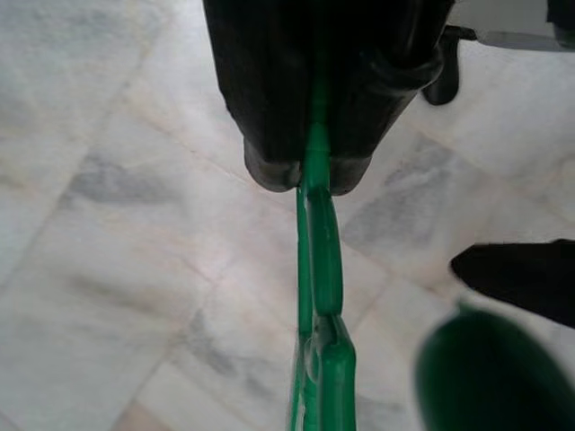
### What's nearer the camera in this picture, the spot at (237, 408) or the spot at (81, 111)?
the spot at (81, 111)

### Estimate the true distance between the spot at (81, 111) and the spot at (237, 408).
62.0 cm

### Between the spot at (225, 342) and the spot at (48, 84), what's the distance?
54.6 cm

### What's the distance from my viewpoint to the spot at (389, 170)?
63.1 cm

